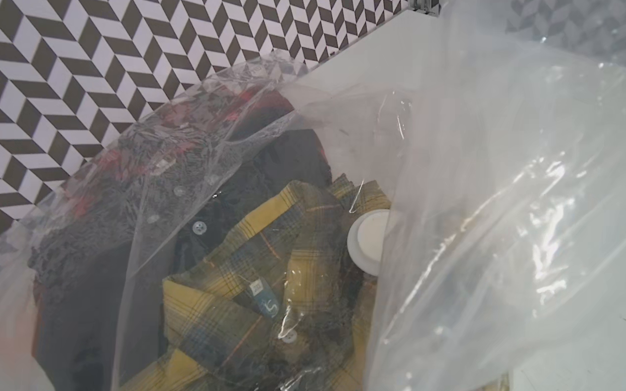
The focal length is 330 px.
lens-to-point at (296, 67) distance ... 0.531 metres
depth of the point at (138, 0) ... 0.413 metres
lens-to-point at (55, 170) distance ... 0.443 metres
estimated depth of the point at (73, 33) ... 0.395 metres
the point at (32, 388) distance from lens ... 0.301 metres
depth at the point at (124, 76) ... 0.441 metres
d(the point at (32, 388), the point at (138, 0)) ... 0.392 metres
